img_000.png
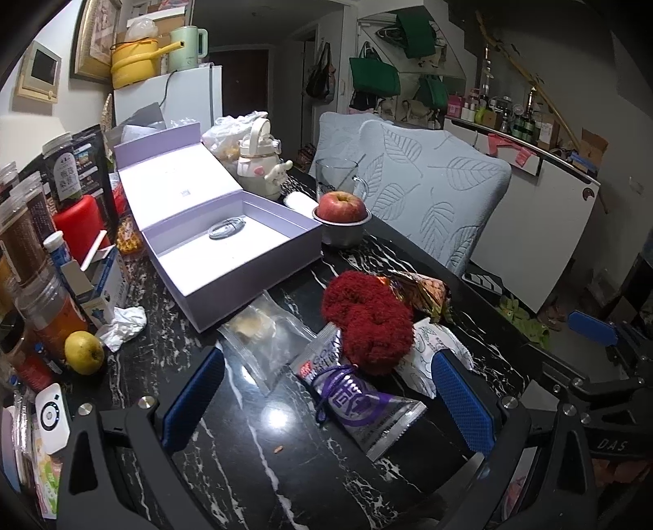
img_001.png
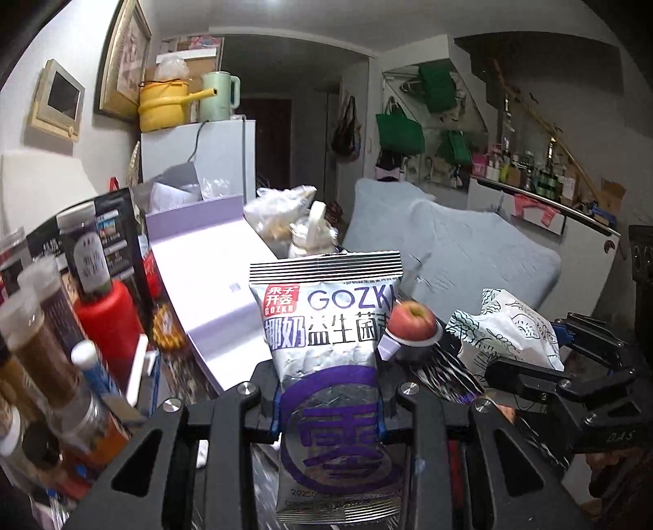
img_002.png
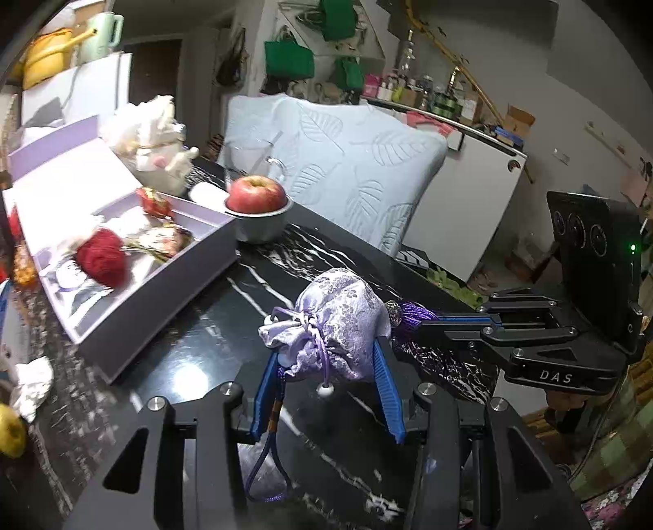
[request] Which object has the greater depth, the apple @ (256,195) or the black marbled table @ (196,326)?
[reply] The farther one is the apple.
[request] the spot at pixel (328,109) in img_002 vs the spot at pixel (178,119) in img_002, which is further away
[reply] It's the spot at pixel (178,119) in img_002.
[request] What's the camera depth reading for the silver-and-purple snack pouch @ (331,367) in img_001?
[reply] Estimated at 0.076 metres.
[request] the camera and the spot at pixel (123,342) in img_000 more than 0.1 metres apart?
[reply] yes
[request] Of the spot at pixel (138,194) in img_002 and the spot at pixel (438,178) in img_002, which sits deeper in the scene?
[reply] The spot at pixel (438,178) in img_002 is deeper.
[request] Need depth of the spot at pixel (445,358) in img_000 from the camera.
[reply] It's roughly 0.096 metres from the lens.
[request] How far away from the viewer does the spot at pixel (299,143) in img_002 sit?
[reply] 0.550 metres or so.
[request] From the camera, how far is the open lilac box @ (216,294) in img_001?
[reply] 0.389 metres, roughly.
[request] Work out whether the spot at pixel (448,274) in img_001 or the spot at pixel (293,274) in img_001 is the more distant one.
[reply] The more distant is the spot at pixel (448,274) in img_001.
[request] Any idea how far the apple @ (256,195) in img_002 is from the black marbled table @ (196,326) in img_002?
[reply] Approximately 0.168 metres.
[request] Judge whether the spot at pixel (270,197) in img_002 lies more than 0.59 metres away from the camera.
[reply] no
